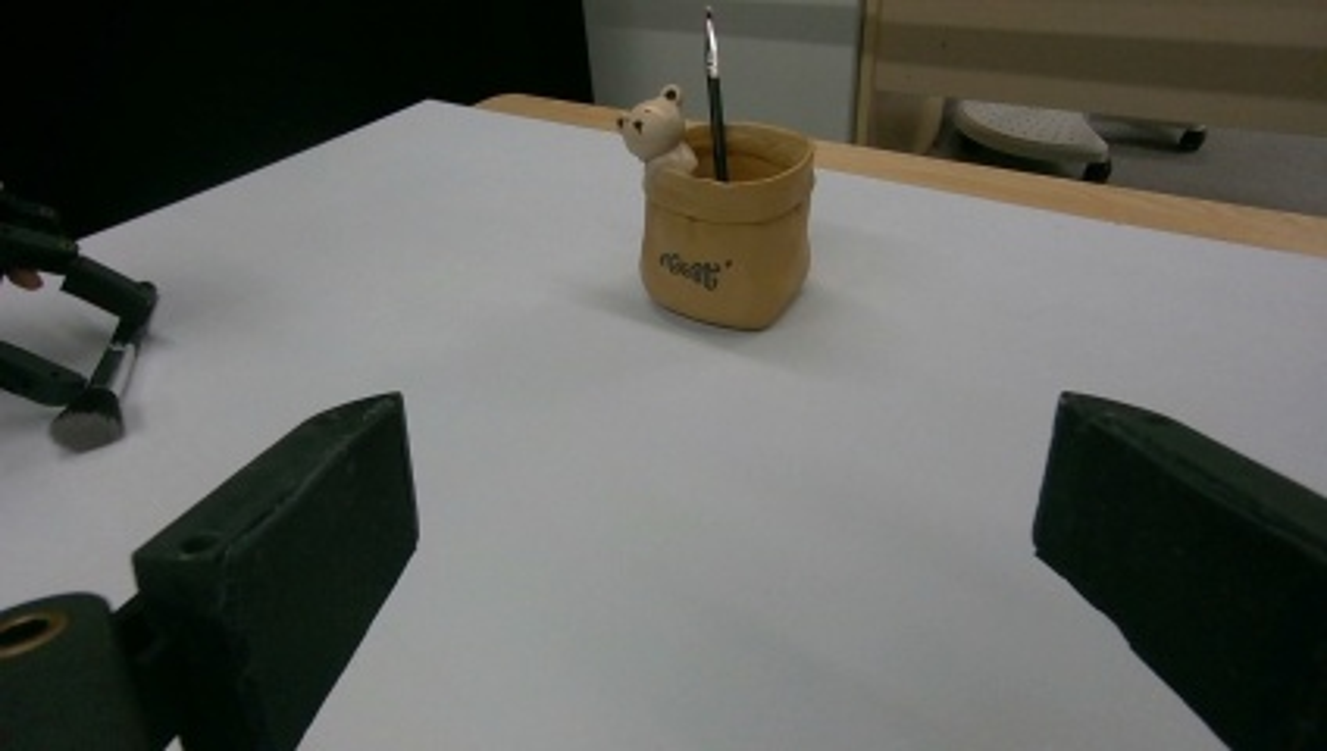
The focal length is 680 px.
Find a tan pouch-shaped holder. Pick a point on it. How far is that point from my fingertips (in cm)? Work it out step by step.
Where the fingertips would meet: at (715, 415), depth ≈ 11.2 cm
Tan pouch-shaped holder: at (727, 226), depth ≈ 29.4 cm
Ahead = object depth - fingertip depth = 29.4 - 11.2 = 18.2 cm
Right of the fingertips ≈ 2.0 cm
Down from the fingertips ≈ -7.1 cm
Straight-line distance = √(ahead² + right² + down²) = √(18.2² + 2.0² + (-7.1)²) = 19.6 cm
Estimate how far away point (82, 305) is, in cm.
40.8
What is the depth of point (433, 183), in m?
0.511
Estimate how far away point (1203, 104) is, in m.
1.182
